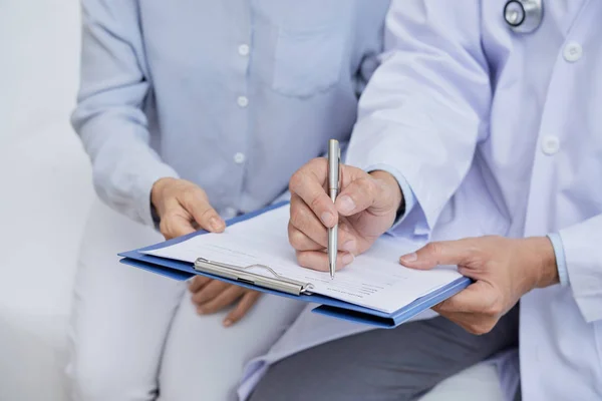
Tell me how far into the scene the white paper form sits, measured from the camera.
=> roughly 0.936 metres
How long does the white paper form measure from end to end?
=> roughly 0.281 metres
